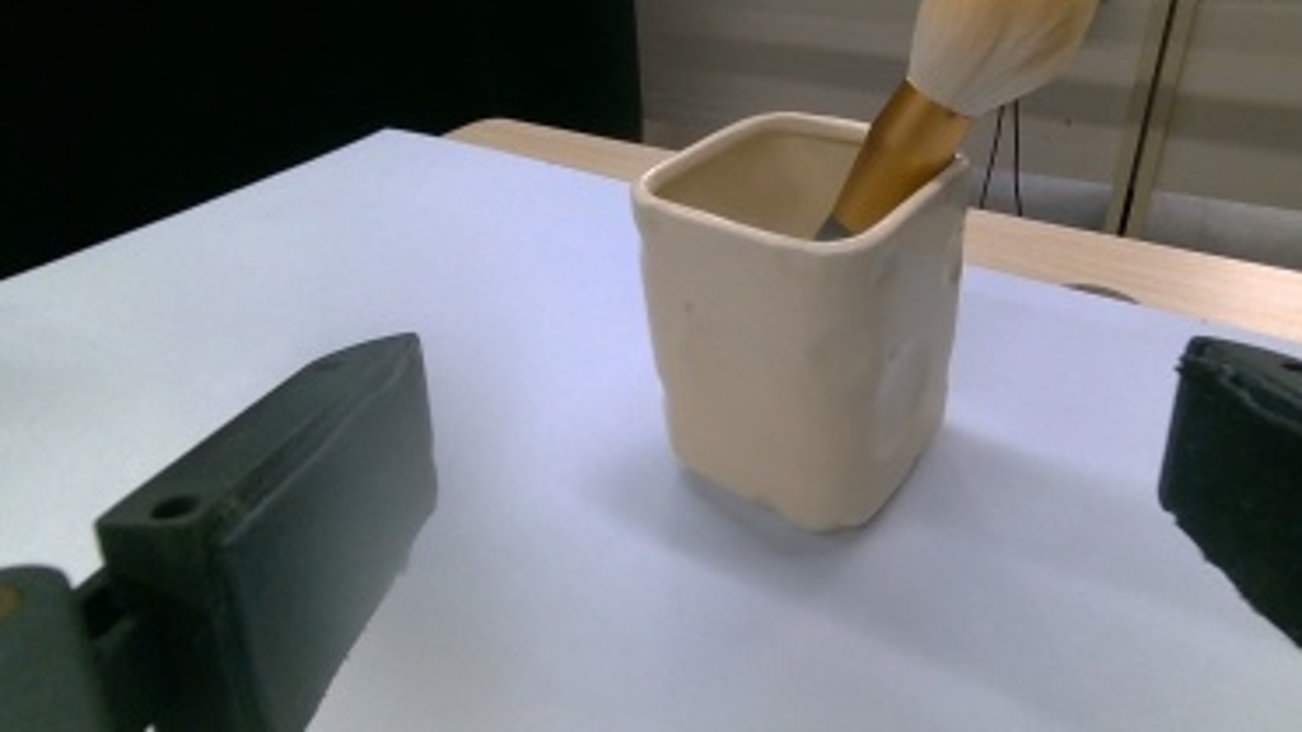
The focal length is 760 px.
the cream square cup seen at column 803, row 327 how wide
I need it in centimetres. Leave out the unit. 9.5
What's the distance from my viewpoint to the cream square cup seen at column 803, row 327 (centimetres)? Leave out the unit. 19.5
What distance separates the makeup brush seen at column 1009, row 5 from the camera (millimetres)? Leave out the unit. 184
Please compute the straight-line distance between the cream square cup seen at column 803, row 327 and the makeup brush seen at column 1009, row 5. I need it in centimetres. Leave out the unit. 9.3
